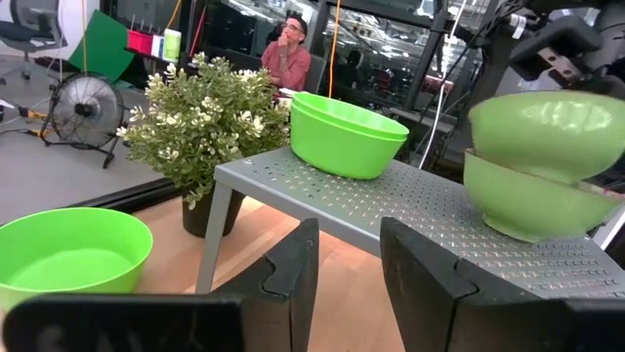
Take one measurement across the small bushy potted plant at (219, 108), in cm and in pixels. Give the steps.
True size ≈ 14.9 cm
Edges: (161, 172), (254, 71)
Size in the image = sqrt((254 - 161)^2 + (172 - 71)^2) = 137 px
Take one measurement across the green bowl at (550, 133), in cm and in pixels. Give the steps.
True size ≈ 6.1 cm
Edges: (546, 92), (546, 178)
Size in the image = 178 - 92 = 86 px
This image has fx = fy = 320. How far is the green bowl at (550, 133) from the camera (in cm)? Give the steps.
Distance = focal length * true size / size in the image = 320 * 6.1 / 86 = 22.7 cm
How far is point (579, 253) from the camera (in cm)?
27.1
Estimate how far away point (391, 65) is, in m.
2.83
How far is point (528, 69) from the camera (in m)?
0.33
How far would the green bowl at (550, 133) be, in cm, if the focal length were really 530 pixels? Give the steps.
Distance = focal length * true size / size in the image = 530 * 6.1 / 86 = 37.6 cm
